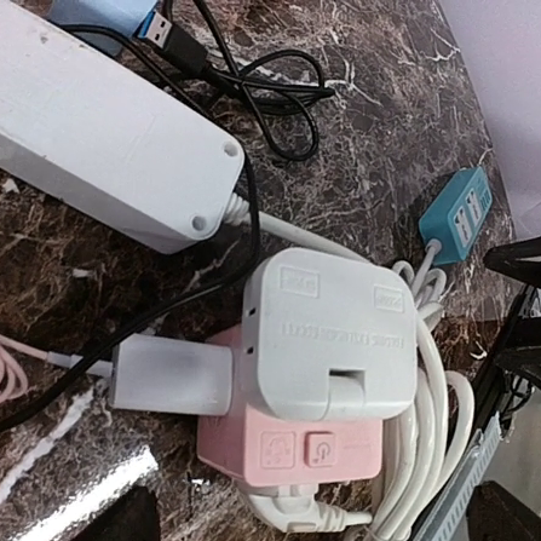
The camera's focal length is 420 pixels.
Is it wrong to say the teal adapter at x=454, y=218 isn't to the right of the pink socket block at x=257, y=448?
yes

Numbering them 1 and 2 from the left in this photo, which gets number 1, the teal adapter or the pink socket block at x=257, y=448?
the pink socket block

